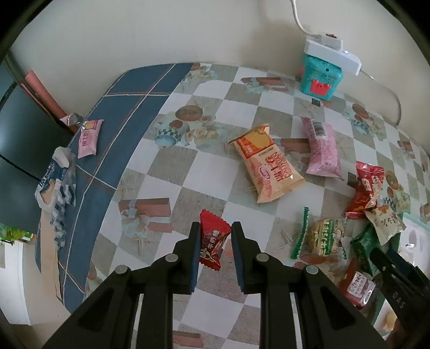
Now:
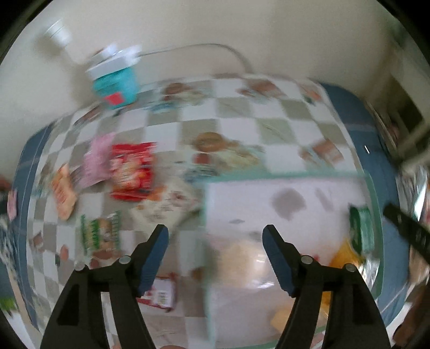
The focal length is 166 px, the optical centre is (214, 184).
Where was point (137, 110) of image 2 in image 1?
[338, 114]
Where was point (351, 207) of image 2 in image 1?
out of view
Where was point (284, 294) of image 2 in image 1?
hidden
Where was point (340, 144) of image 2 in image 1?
out of view
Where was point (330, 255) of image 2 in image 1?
out of view
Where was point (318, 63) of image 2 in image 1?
out of view
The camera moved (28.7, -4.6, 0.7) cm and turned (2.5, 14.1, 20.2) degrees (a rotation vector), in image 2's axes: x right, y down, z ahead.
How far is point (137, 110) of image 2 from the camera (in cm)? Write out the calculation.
In image 1: (338, 114)
Lens distortion: too large to triangulate
Estimated depth ≈ 29.4 cm
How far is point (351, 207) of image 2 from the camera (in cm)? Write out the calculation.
In image 1: out of view, so can't triangulate
Estimated depth ≈ 19.2 cm
